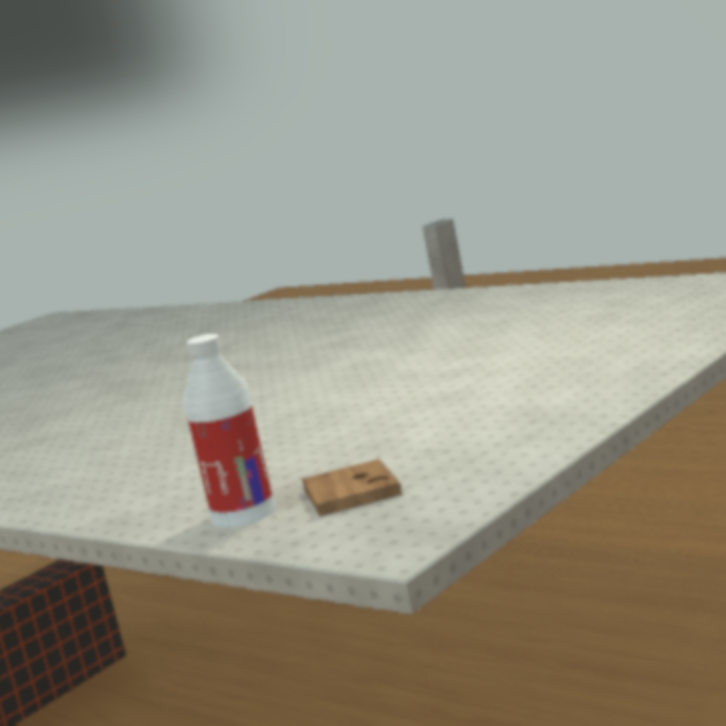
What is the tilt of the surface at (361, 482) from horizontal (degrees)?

3 degrees

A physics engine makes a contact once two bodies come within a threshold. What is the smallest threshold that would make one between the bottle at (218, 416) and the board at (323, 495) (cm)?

3.3 cm

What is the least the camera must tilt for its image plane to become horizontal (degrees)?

77 degrees

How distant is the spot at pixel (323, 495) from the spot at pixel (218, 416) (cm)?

12.5 cm

